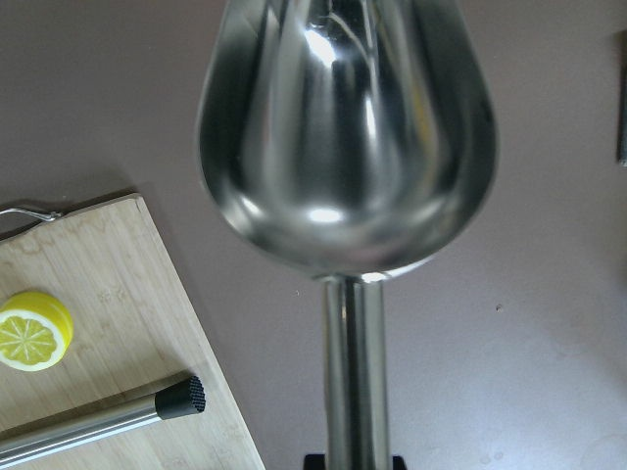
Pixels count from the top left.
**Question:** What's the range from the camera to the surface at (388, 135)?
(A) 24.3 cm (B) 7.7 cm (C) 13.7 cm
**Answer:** (C) 13.7 cm

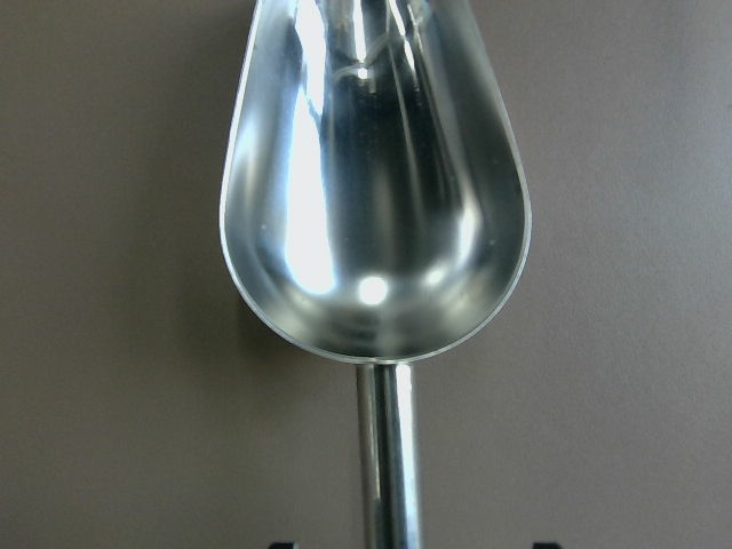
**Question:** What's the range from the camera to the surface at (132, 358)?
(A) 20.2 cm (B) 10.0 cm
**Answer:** (A) 20.2 cm

